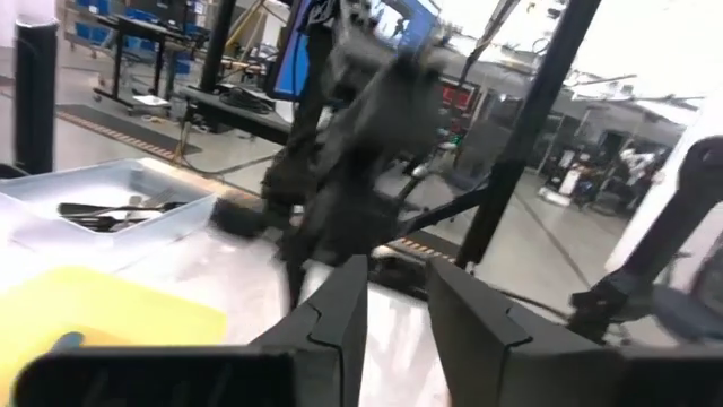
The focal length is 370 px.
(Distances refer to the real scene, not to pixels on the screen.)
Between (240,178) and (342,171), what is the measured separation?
3.159 metres

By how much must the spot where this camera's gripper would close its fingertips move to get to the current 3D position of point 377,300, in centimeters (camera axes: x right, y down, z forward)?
(1.2, 13.8, 50.8)

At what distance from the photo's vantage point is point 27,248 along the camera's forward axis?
472mm

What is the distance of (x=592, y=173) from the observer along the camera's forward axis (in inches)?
191.94

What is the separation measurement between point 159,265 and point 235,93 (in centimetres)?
73.3

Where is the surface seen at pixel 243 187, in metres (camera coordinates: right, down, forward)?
(-1.026, -0.168, 3.092)

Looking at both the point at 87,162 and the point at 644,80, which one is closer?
the point at 87,162

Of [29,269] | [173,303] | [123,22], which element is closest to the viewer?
[173,303]

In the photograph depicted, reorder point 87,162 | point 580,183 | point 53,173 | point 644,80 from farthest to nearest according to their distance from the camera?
point 580,183, point 644,80, point 87,162, point 53,173

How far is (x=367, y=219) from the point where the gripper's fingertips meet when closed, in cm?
14.3

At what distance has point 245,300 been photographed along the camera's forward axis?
1.685 ft

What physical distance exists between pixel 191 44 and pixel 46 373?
16.296ft

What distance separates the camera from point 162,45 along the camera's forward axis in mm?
4128

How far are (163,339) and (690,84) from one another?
5.659 m

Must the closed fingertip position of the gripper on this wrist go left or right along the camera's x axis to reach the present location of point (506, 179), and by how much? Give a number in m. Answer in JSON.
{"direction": "right", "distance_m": 0.216}

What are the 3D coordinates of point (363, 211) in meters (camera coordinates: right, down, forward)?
(-0.001, 0.003, 0.250)

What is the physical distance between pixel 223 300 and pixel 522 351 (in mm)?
504

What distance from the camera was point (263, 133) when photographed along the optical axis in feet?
3.460

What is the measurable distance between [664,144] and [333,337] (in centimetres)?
572.9

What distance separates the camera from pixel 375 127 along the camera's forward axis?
9.51 inches

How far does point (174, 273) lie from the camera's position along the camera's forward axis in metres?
0.519

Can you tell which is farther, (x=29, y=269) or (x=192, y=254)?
(x=192, y=254)

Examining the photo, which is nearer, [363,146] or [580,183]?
[363,146]

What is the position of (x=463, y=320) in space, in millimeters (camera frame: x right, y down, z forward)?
(21, 24, 76)

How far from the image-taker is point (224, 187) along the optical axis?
848 millimetres

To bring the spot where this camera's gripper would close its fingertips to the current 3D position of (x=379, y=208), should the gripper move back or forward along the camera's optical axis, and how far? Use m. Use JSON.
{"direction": "forward", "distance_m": 0.143}

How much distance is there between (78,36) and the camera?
14.816ft
